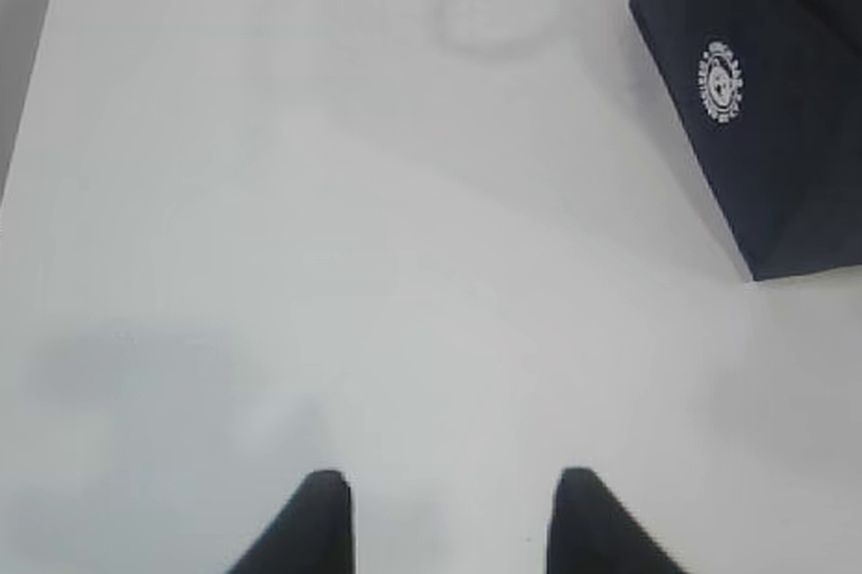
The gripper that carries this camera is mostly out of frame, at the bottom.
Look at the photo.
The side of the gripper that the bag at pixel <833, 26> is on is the right.
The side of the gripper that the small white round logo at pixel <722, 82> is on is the right.
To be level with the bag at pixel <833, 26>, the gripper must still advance 8.4 in.
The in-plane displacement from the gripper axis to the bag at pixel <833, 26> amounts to 5.0 in right and 2.0 in up.
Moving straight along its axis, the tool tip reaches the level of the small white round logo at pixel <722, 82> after 10.9 in.
